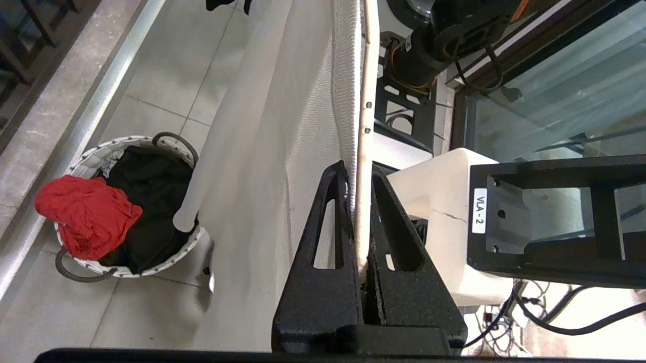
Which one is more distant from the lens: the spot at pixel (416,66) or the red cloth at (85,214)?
the red cloth at (85,214)
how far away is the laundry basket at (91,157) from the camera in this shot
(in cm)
82.6 cm
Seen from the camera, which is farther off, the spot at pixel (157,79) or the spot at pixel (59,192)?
the spot at pixel (157,79)
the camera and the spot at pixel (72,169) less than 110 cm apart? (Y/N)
Y
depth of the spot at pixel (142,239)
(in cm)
82.9 cm
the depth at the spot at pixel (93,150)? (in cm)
81.9 cm
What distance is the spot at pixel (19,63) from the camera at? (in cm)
77.6 cm
